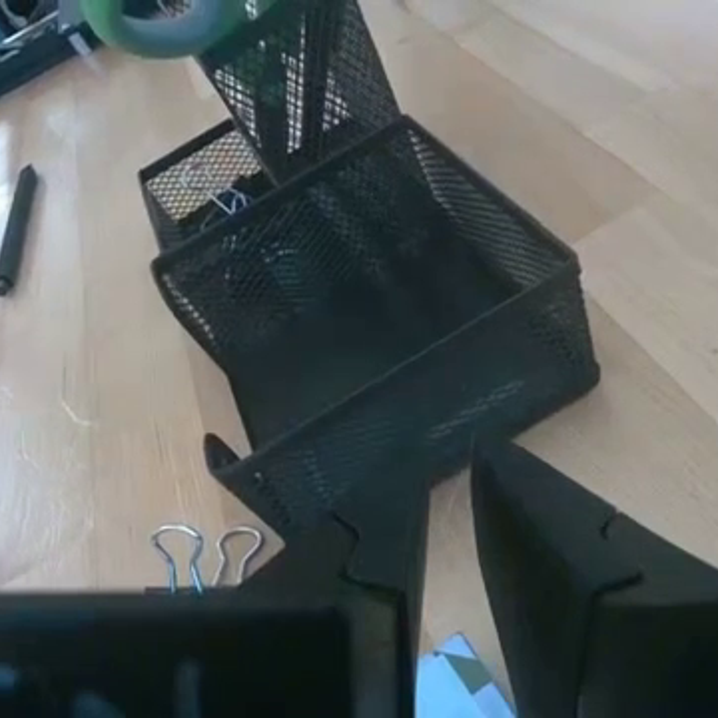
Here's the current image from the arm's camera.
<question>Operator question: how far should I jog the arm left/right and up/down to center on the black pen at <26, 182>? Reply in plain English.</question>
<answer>Along its own axes, the gripper should go toward the black pen at <26, 182> by 0.260 m to the left and 0.015 m up.</answer>
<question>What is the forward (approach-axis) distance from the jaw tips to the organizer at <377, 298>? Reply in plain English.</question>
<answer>Moving straight along its axis, the tool tip reaches the level of the organizer at <377, 298> after 0.147 m.</answer>
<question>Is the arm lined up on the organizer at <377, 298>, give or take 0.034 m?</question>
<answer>yes</answer>
